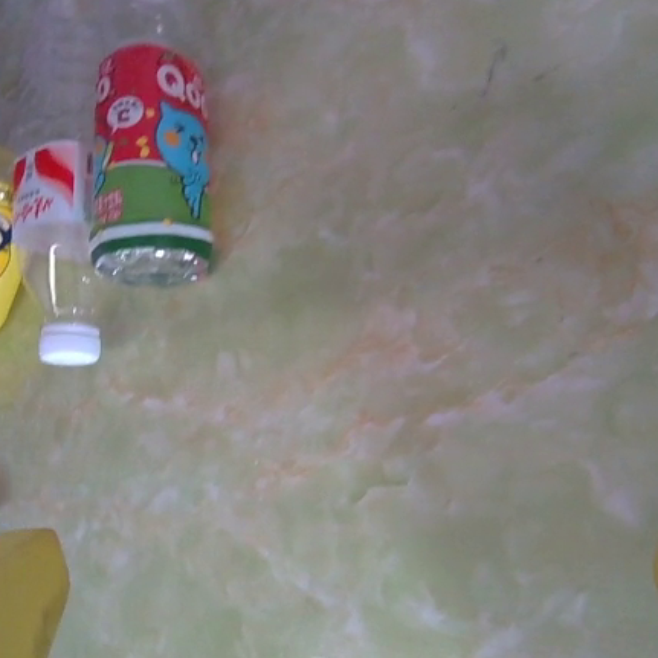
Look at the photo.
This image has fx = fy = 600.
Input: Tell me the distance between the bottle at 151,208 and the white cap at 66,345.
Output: approximately 3.8 inches
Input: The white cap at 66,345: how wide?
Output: approximately 1.2 inches
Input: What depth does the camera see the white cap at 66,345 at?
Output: approximately 12.8 inches
